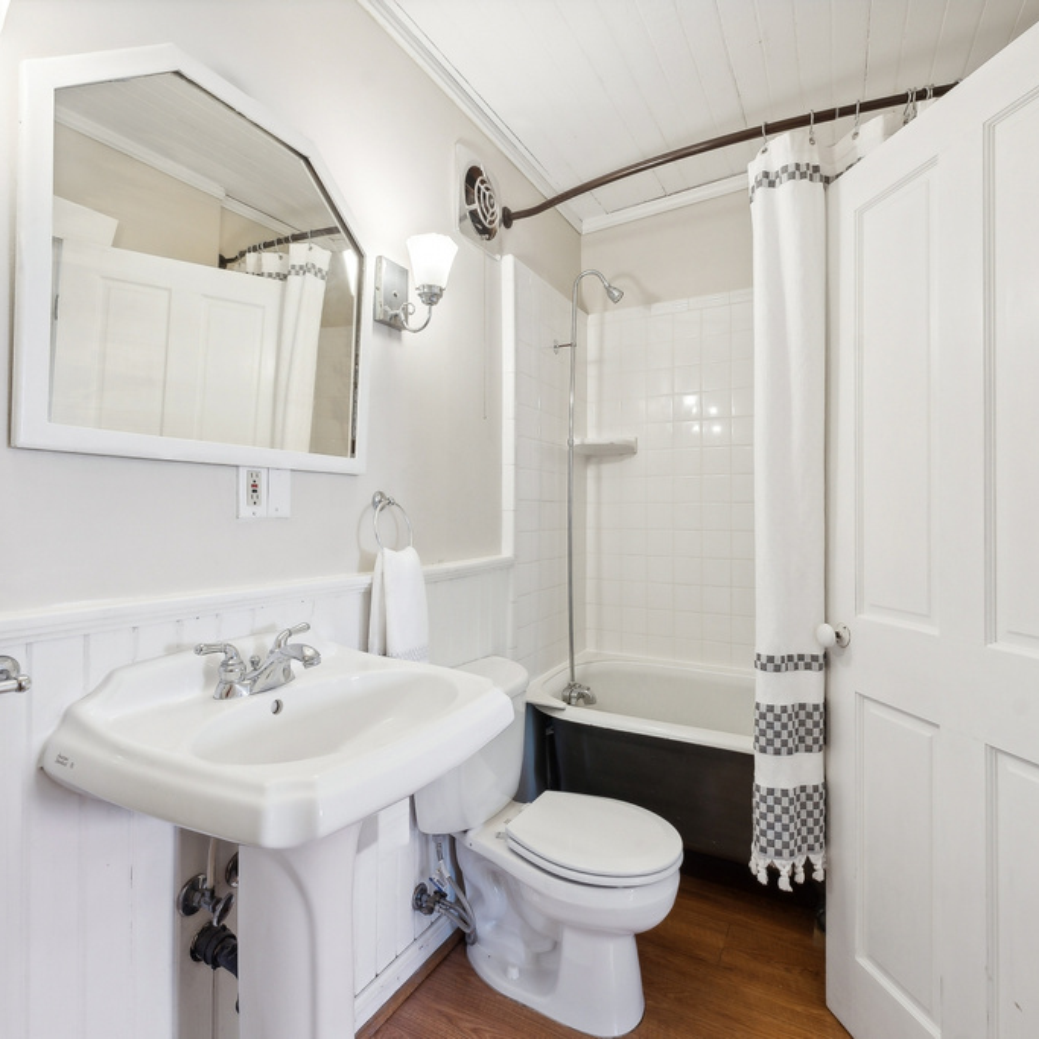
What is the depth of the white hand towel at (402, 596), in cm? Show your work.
Edges: (407, 546), (406, 660)
True size ≈ 26.0 cm
Apparent size = √((407 − 406)² + (660 − 546)²) = 114 px
Focal length ≈ 600 px
Depth = focal length × true size ÷ apparent size = 600 × 26.0 ÷ 114 = 136.8 cm
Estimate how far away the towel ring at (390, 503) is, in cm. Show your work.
Edges: (380, 490), (380, 547)
True size ≈ 14.1 cm
Apparent size = 547 − 490 = 57 px
Depth = focal length × true size ÷ apparent size = 600 × 14.1 ÷ 57 = 148.4 cm
